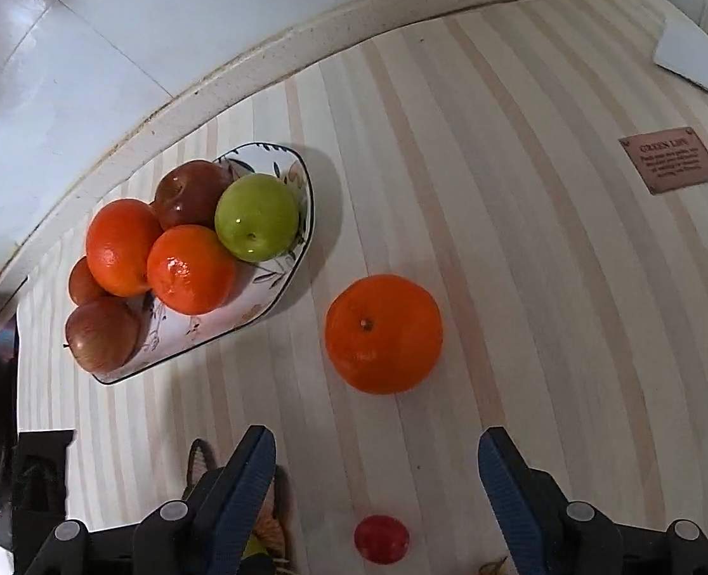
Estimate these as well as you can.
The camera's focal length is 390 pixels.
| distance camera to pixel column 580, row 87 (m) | 0.237 |
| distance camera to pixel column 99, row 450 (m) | 0.304 |
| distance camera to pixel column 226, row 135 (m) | 0.361 |
